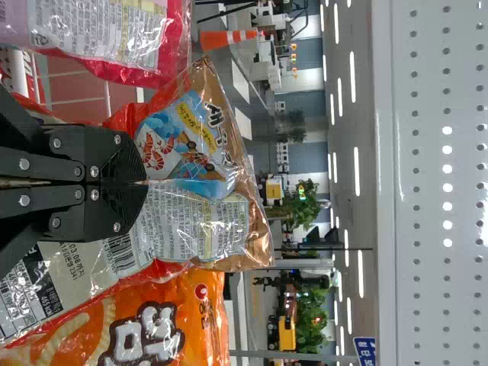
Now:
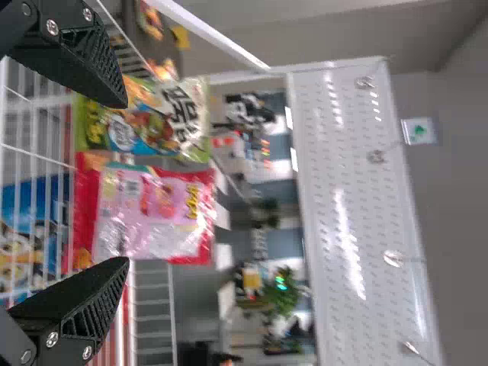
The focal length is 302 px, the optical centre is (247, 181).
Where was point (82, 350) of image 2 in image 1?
on the gripper
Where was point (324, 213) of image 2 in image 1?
out of view
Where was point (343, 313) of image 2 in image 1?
[433, 183]
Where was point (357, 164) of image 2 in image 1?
out of view
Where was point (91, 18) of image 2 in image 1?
on the gripper
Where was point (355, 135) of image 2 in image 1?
out of view
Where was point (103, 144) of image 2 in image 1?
out of view
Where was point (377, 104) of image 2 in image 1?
out of view
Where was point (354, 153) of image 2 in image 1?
out of view
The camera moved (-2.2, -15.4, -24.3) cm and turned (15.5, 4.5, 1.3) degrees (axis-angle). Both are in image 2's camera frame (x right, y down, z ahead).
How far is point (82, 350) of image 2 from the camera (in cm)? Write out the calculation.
In image 1: it moves with the camera, so can't triangulate
Depth by eye ≈ 10.4 cm
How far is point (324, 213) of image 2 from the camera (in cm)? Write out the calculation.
In image 1: out of view, so can't triangulate
Depth by eye ≈ 52.5 cm
